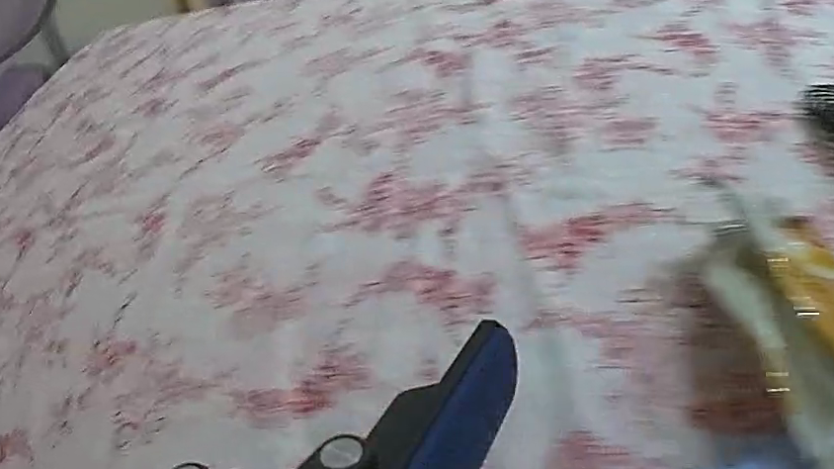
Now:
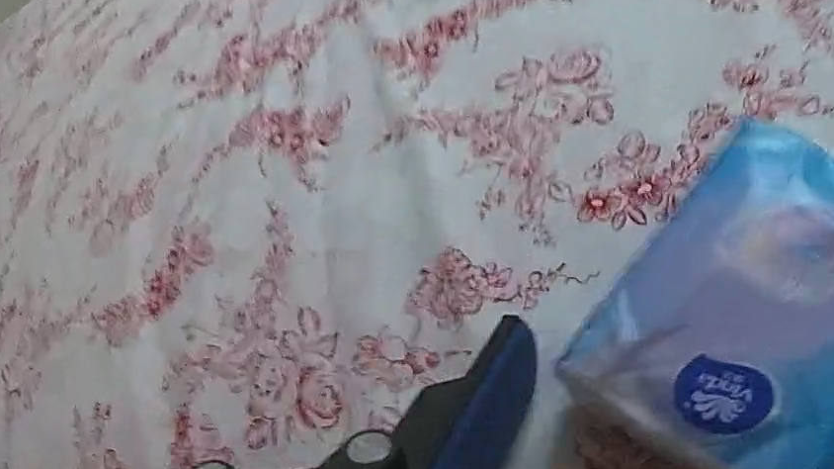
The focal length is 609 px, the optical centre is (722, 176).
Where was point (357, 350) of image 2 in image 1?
out of view
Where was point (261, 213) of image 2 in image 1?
[414, 357]
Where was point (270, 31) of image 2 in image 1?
[417, 180]
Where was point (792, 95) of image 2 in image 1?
out of view
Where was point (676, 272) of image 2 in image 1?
out of view
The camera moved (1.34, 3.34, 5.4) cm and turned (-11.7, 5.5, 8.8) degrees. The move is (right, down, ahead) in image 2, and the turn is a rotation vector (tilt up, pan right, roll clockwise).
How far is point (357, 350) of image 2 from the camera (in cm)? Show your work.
Same point in image 1: out of view, so can't triangulate
Estimated depth ≈ 11.9 cm
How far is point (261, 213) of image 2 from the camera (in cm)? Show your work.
Same point in image 1: (414, 357)
Lens distortion: too large to triangulate
Estimated depth ≈ 14.1 cm
